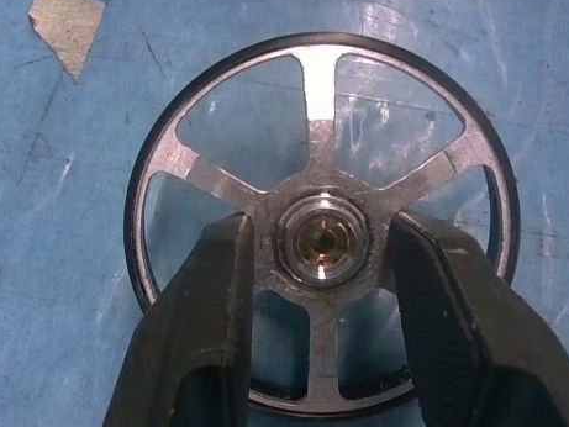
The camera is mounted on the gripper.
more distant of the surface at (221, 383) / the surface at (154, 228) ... The surface at (154, 228).
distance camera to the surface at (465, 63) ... 14.5 cm.
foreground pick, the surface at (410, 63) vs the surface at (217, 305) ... The surface at (217, 305).
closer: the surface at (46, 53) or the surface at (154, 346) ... The surface at (154, 346).
